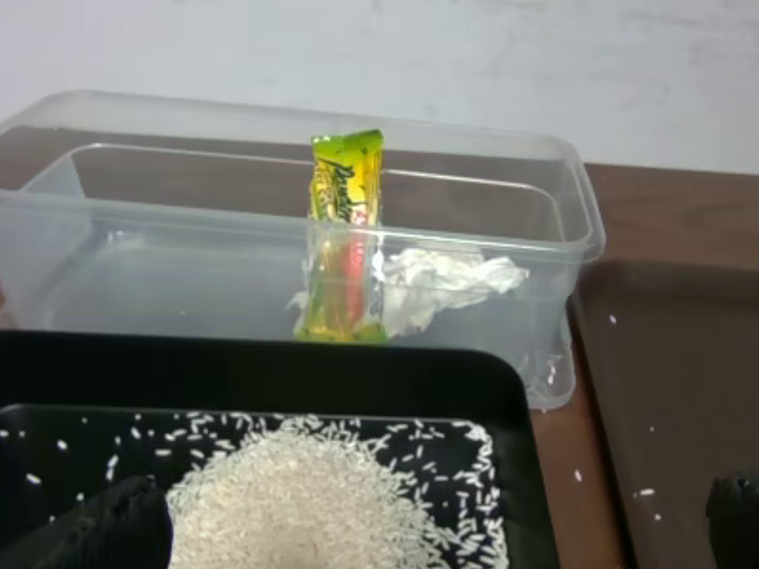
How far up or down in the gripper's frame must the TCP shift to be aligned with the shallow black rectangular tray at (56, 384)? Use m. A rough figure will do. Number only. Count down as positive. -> 0.10
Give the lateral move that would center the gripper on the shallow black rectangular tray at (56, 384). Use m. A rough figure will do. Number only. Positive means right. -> -0.19
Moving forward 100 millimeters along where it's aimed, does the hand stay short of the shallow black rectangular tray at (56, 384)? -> Yes
